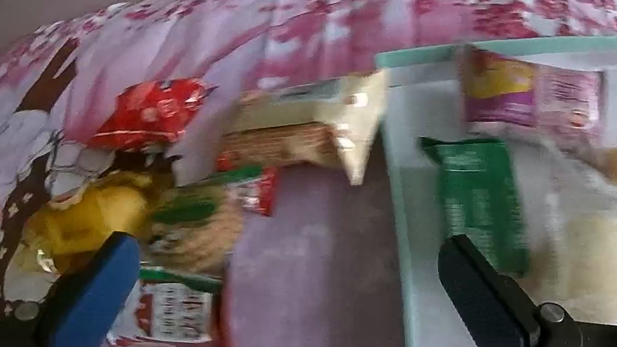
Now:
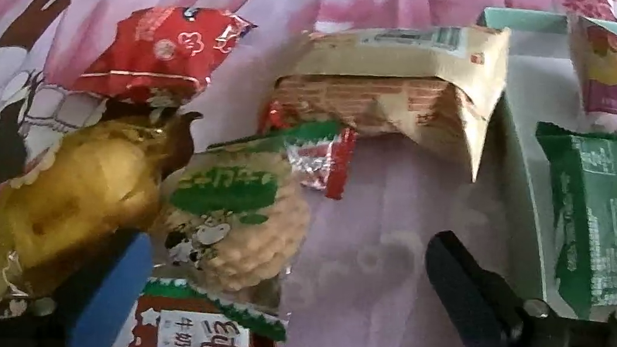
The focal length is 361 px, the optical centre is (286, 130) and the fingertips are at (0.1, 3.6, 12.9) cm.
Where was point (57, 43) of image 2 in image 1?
[71, 107]
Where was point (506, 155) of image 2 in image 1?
[391, 165]
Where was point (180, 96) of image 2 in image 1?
[165, 145]
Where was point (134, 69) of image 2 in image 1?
[130, 129]
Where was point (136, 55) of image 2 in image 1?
[130, 120]
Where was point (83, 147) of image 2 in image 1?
[101, 190]
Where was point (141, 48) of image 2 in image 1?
[133, 115]
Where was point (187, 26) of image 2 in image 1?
[164, 96]
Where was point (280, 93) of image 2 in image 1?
[228, 144]
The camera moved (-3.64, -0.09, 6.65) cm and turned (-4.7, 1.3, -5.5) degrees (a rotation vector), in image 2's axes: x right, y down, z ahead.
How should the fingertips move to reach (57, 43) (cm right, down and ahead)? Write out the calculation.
Same point in image 1: (71, 107)
Lens distortion: too large to triangulate
Depth by eye ≈ 22.0 cm
Right of the camera ≈ -16.7 cm
Down from the camera ≈ -6.4 cm
Offset = (right, down, depth) − fingertips = (-16.7, -6.4, 22.0) − (0.1, 3.6, 12.9) = (-16.8, -10.0, 9.1) cm
If I closed now, would that point be between the fingertips? no
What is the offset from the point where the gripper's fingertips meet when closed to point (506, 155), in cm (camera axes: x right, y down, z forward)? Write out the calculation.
Same point in image 1: (391, 165)
Lens distortion: too large to triangulate
Depth by eye ≈ 12.3 cm
Right of the camera ≈ 8.7 cm
Down from the camera ≈ 1.0 cm
Offset = (right, down, depth) − fingertips = (8.7, 1.0, 12.3) − (0.1, 3.6, 12.9) = (8.6, -2.6, -0.6) cm
If I closed now, would that point be between the fingertips? no
